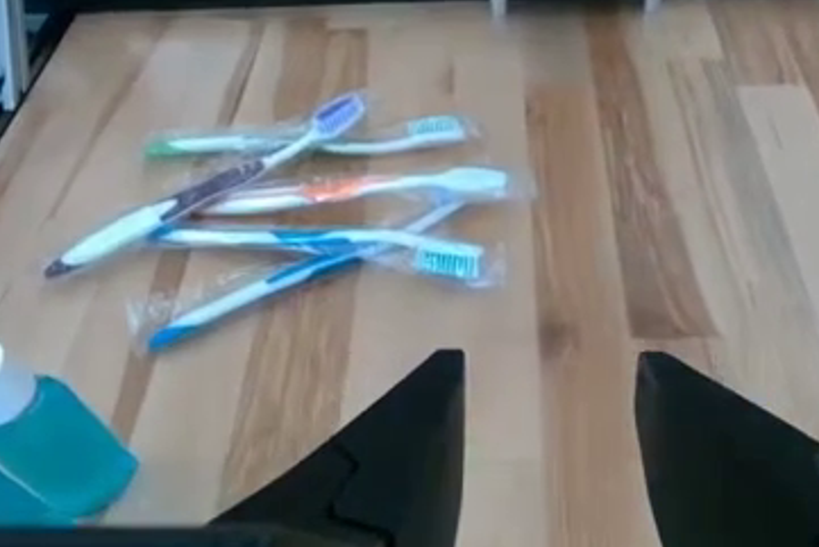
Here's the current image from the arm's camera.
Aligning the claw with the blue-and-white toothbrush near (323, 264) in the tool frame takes 3.5 inches to the left and 3.0 inches down.
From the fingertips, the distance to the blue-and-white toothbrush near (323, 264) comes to 10.7 inches.
